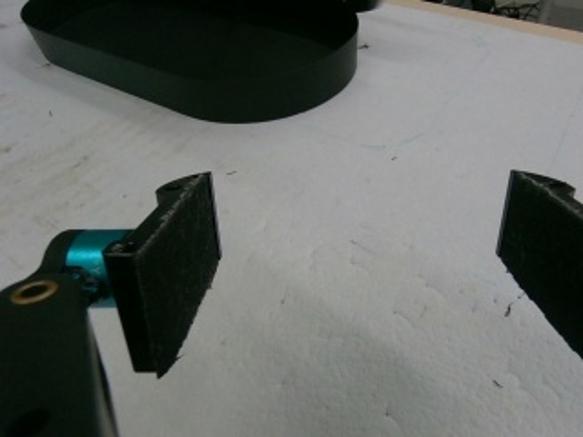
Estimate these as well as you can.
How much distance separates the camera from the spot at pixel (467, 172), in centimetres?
The camera is 20.7 cm from the spot at pixel (467, 172).
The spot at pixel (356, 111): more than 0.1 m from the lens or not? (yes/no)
Yes
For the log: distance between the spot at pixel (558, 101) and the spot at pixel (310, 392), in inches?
Estimated: 9.6 in.
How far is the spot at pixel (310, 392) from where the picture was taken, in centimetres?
Estimated at 13.8 cm.
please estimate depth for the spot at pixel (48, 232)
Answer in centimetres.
Its depth is about 20.4 cm.
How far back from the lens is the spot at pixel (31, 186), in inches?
Around 9.1 in.
